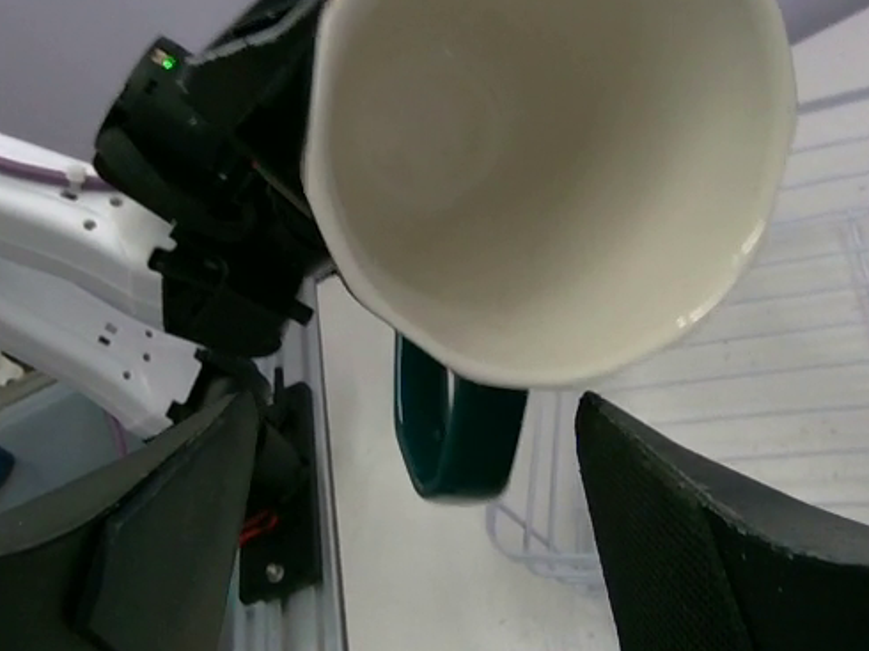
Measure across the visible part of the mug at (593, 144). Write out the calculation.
Real size ≈ 8.2 cm
Endpoints: (326, 244), (791, 71)
Size in pixels = √((791 − 326)² + (244 − 71)²) = 496 px
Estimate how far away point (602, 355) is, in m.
0.128
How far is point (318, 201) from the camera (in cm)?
10.3
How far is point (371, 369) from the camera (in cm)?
64.6
